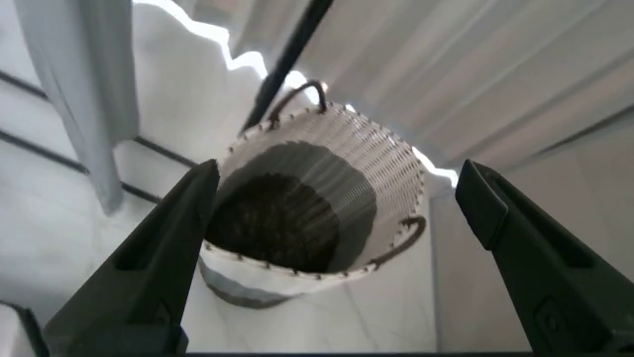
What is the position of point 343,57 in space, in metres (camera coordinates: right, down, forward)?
(0.104, -0.427, 1.139)

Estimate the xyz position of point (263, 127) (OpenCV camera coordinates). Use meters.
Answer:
(-0.087, -0.086, 0.552)

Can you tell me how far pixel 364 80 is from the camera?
3.950ft

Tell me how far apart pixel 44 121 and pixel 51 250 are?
0.34 meters

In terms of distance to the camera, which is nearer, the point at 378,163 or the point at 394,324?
the point at 378,163

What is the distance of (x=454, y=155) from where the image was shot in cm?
140.5

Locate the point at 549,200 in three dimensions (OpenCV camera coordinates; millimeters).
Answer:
(763, 76, 1028)

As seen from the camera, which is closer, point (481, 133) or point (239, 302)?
point (239, 302)

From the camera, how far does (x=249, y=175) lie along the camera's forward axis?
0.79 meters

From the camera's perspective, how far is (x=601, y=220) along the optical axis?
0.87 meters

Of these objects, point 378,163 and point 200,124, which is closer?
point 378,163

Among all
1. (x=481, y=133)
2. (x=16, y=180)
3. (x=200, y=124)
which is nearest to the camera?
(x=16, y=180)

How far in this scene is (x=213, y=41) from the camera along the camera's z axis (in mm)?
1184

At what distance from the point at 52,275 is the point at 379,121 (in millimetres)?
1145

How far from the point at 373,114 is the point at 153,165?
0.84 metres

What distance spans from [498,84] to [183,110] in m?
1.04

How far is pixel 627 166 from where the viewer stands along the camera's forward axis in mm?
887

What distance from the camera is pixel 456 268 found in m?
1.18

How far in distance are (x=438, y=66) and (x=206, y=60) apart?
800 mm

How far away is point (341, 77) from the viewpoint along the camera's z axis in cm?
121.0

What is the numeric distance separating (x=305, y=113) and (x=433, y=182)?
1062 millimetres

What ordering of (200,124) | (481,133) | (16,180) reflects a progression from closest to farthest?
(16,180), (200,124), (481,133)

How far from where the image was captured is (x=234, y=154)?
52.5cm
